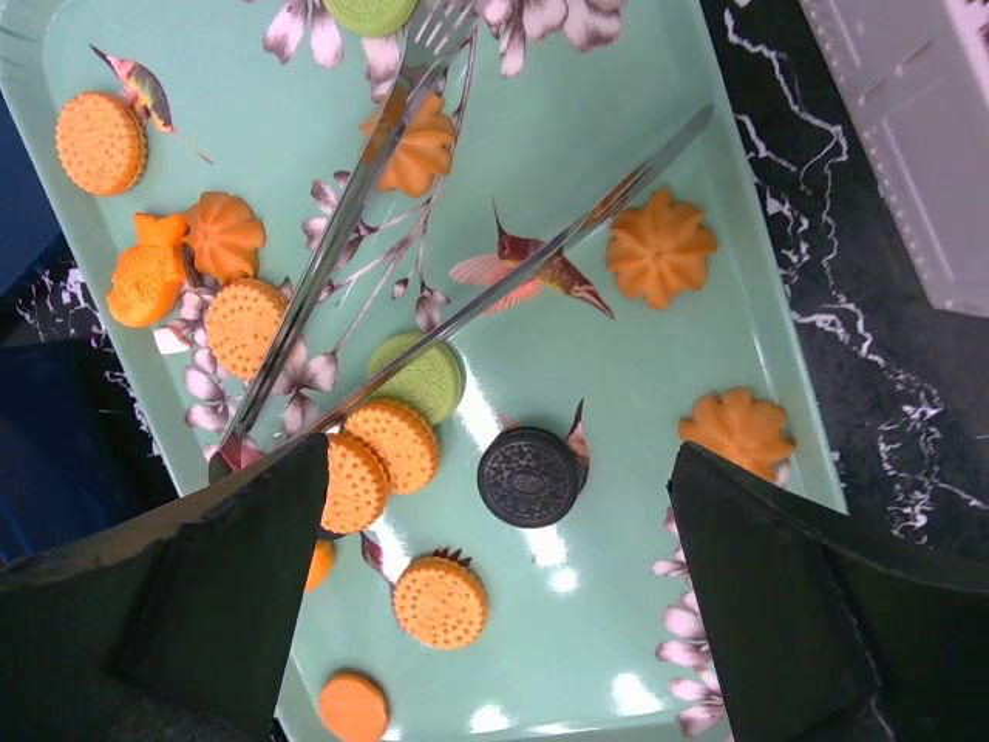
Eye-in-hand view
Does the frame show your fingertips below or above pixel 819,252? below
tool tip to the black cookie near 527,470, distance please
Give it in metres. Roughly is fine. 0.12 m
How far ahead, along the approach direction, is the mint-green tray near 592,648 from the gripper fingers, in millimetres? 7 mm
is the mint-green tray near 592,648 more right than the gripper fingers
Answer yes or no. yes
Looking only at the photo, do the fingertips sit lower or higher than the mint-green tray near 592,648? higher
